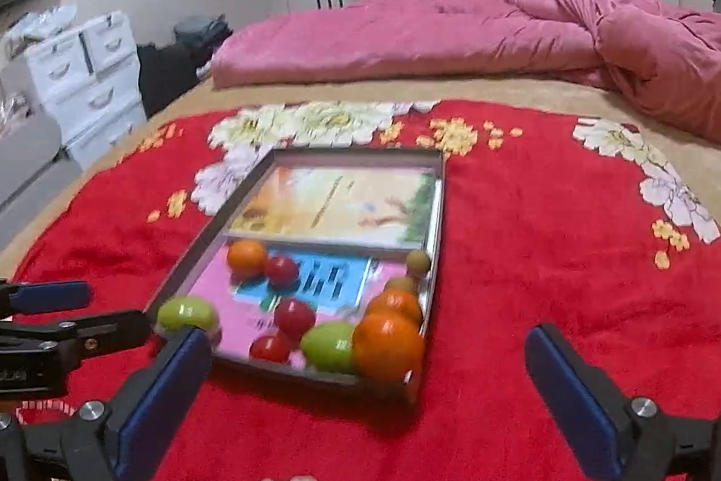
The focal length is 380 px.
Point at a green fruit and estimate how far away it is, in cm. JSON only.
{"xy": [328, 347], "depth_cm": 23.4}
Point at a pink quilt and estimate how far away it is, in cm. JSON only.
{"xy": [676, 86], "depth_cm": 44.0}
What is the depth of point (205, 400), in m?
0.240
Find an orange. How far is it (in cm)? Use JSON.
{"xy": [390, 347], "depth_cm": 20.0}
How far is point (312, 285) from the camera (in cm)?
32.6
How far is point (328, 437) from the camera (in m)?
0.218
